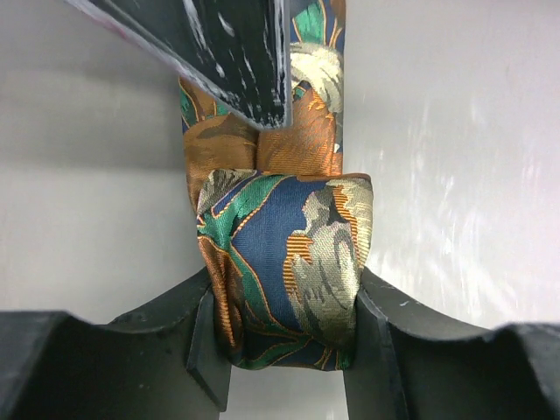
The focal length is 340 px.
**I need to know if the spot at pixel (158, 100) is closer than 64mm to the camera. (yes/no)**
No.

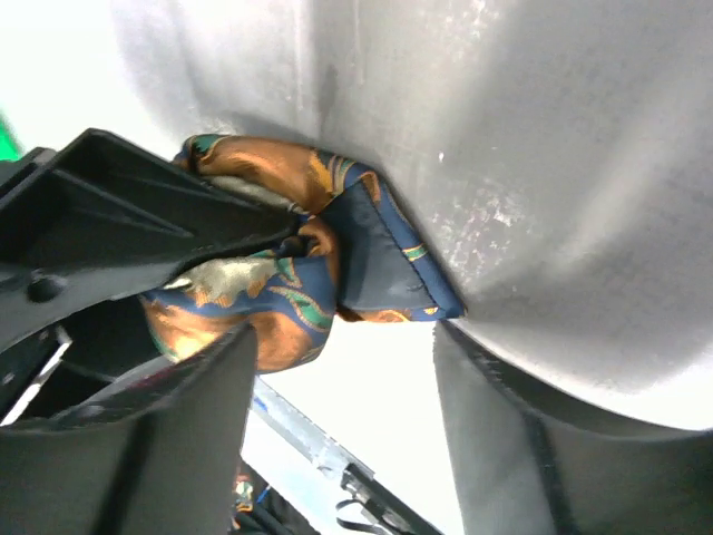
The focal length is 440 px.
**I need to know if the spot at pixel (640, 408) is closer than 50mm to the camera. (yes/no)**
No.

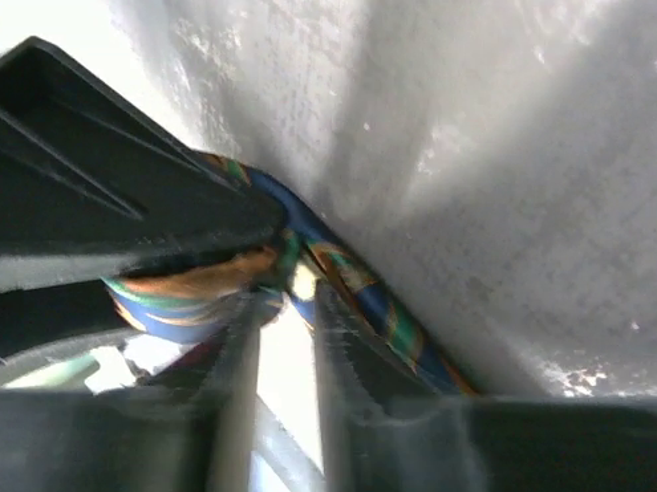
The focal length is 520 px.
**I need to know if the spot at pixel (312, 3) is closer than 130mm to the camera. (yes/no)**
Yes.

